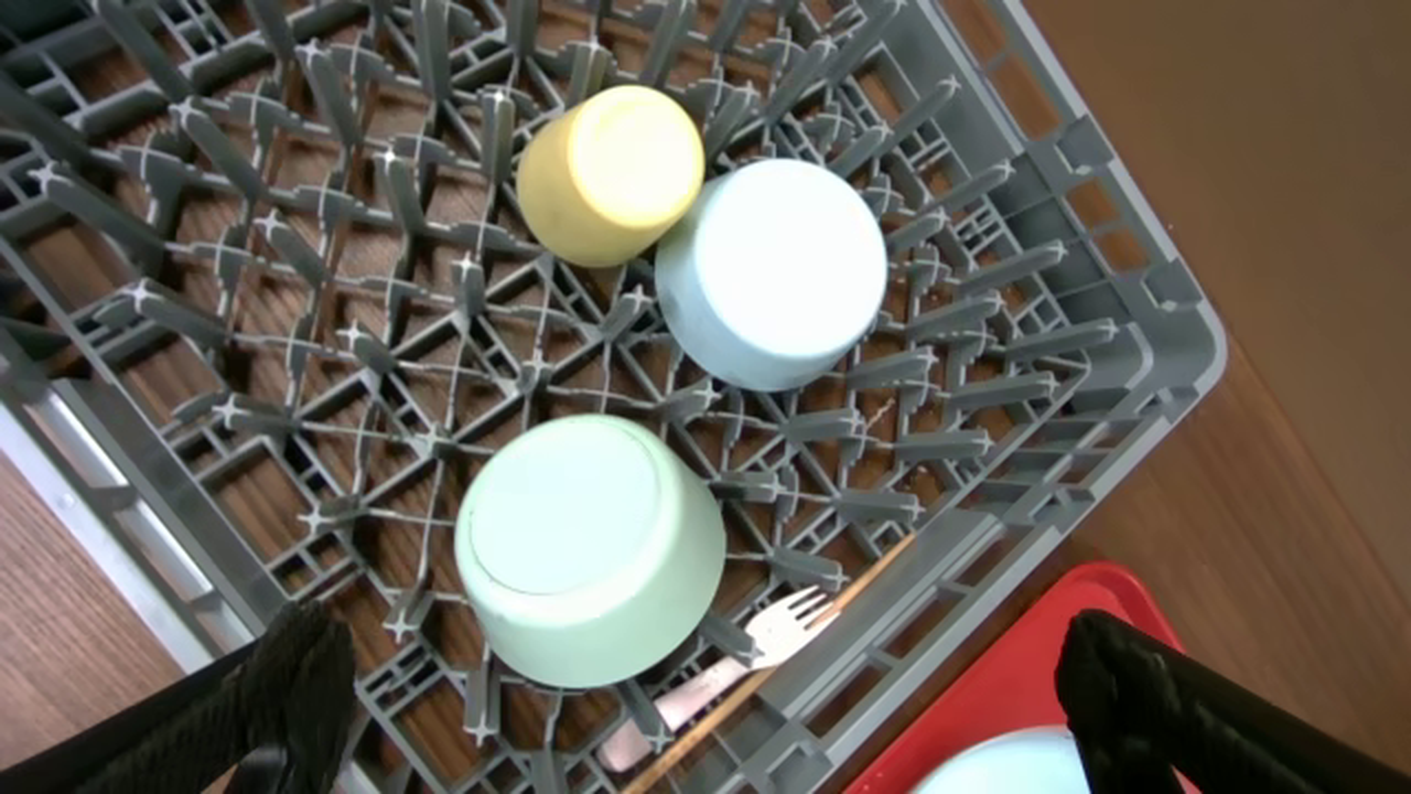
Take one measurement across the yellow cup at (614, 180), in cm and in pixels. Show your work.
Real span ≈ 5.9 cm
Edges: (573, 111), (651, 241)
Span in pixels = √((651 − 573)² + (241 − 111)²) = 152 px
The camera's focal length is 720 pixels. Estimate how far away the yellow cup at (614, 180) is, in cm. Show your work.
Depth = focal length × real span ÷ span in pixels = 720 × 5.9 ÷ 152 = 27.9 cm
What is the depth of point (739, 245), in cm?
33.3
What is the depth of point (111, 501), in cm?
27.1
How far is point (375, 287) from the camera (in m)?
0.368
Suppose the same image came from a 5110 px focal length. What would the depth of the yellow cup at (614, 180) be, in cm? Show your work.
Depth = focal length × real span ÷ span in pixels = 5110 × 5.9 ÷ 152 = 198.3 cm
